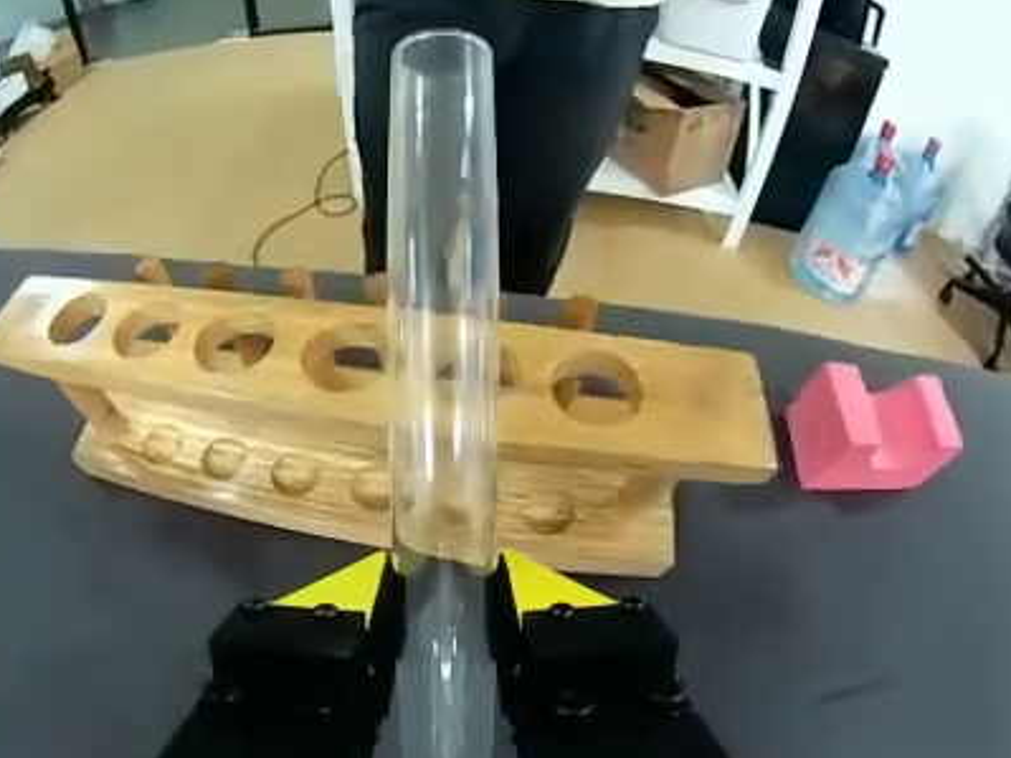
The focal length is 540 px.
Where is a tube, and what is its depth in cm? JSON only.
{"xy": [442, 138], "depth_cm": 10.6}
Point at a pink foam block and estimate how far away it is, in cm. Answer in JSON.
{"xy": [860, 442], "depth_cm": 16.4}
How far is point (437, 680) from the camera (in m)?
0.092
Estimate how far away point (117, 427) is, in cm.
18.1
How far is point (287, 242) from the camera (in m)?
1.435
